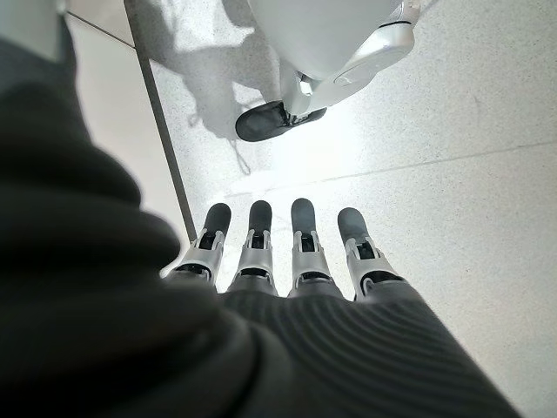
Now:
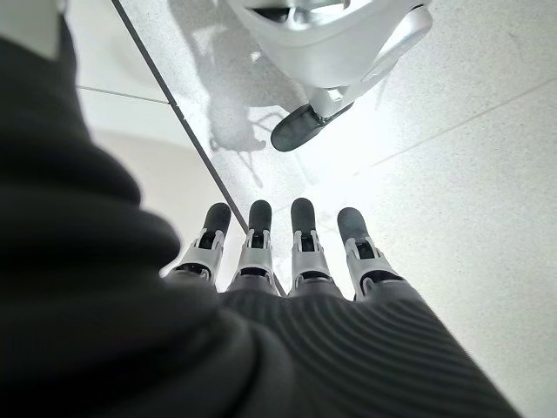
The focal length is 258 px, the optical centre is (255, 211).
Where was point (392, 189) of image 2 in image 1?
[336, 208]
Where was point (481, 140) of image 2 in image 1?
[423, 186]
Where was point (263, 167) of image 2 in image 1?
[221, 150]
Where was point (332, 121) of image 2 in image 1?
[299, 126]
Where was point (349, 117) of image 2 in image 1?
[316, 127]
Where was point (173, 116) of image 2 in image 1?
[135, 62]
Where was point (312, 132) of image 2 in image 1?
[278, 130]
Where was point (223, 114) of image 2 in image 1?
[194, 82]
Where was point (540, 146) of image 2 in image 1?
[469, 206]
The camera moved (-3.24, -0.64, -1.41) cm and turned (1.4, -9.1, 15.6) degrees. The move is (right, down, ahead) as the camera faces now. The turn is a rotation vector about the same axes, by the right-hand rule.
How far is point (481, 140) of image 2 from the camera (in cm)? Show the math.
In image 1: (423, 186)
Lens distortion: small
Without the rotation = (423, 186) rotated by (-1.4, 9.1, -15.6) degrees = (473, 134)
Disparity in x = 473 - 481 = -8 px, too small to triangulate
Depth ≈ 50.1 cm
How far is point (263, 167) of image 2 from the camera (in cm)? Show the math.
In image 1: (221, 150)
Lens distortion: small
Without the rotation = (221, 150) rotated by (-1.4, 9.1, -15.6) degrees = (248, 163)
Disparity in x = 248 - 263 = -15 px
Pixels from centre = 248 - 255 = -7 px
Depth = (focal length × move right - pixels from centre × move ahead) / disparity = (258 × (-3.24) - (-7) × (-1.41)) / (-15) = (-835.92 - 9.87) / (-15) = -845.79 / (-15) = 56.4 cm
